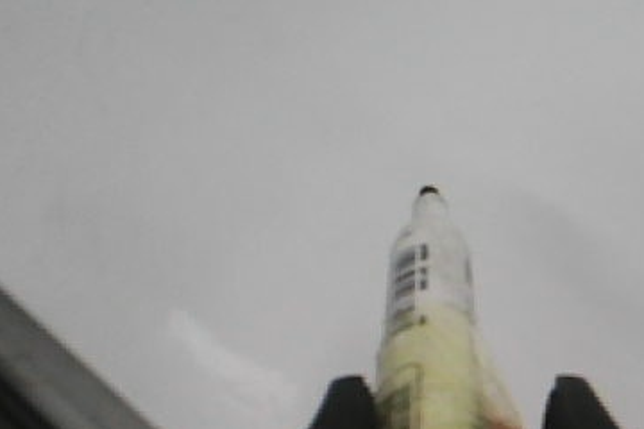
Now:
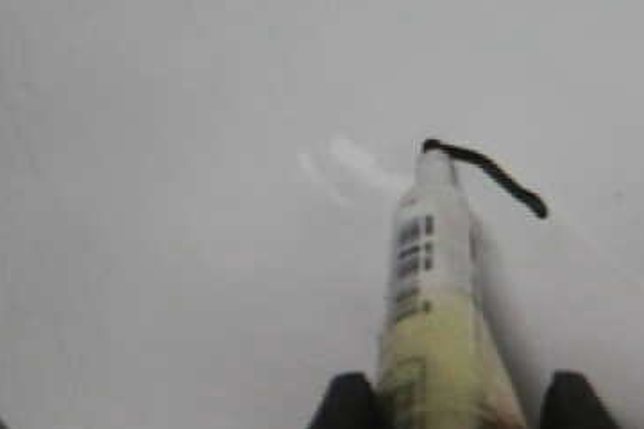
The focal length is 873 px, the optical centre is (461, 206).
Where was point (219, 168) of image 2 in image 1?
[256, 116]
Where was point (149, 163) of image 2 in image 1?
[200, 114]
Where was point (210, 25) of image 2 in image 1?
[263, 27]
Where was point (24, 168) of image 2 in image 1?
[89, 122]
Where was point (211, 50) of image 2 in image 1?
[262, 42]
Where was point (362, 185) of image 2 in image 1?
[363, 121]
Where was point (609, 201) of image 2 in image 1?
[526, 123]
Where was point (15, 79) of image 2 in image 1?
[92, 62]
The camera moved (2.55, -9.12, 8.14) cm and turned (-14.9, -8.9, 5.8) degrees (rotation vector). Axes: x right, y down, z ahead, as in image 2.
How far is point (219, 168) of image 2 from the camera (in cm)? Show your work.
Same point in image 1: (256, 116)
Lens distortion: small
Corrected for the turn = (256, 116) rotated by (14.9, 8.9, -5.8) degrees = (368, -104)
Shift in y = -104 − 168 = -272 px
Pixels from centre = -104 − 206 = -310 px
Depth = (focal length × move down − pixels from centre × move ahead) ÷ shift = (873 × (-9.12) − (-310) × 8.14) ÷ (-272) = (-7961.76 − (-2523.4)) ÷ (-272) = -5438.36 ÷ (-272) = 20.0 cm
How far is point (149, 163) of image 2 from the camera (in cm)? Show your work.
Same point in image 1: (200, 114)
Lens distortion: small
Corrected for the turn = (200, 114) rotated by (14.9, 8.9, -5.8) degrees = (312, -98)
Shift in y = -98 − 163 = -261 px
Pixels from centre = -98 − 206 = -304 px
Depth = (focal length × move down − pixels from centre × move ahead) ÷ shift = (873 × (-9.12) − (-304) × 8.14) ÷ (-261) = (-7961.76 − (-2474.56)) ÷ (-261) = -5487.2 ÷ (-261) = 21.0 cm
